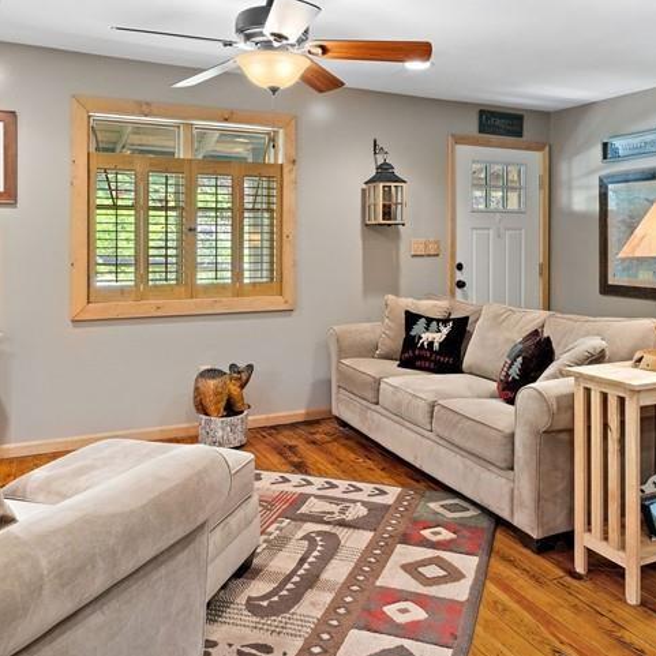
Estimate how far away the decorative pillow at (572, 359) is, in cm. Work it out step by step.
Edges: (538, 378), (608, 352)
Actual size ≈ 32.5 cm
Apparent size = √((608 - 538)² + (378 - 352)²) = 75 px
Focal length ≈ 660 px
Distance from the camera = focal length × actual size / apparent size = 660 × 32.5 / 75 = 286.0 cm
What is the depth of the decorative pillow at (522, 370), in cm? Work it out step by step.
Edges: (551, 338), (497, 392)
Actual size ≈ 37.0 cm
Apparent size = √((551 - 497)² + (392 - 338)²) = 76 px
Distance from the camera = focal length × actual size / apparent size = 660 × 37.0 / 76 = 321.3 cm
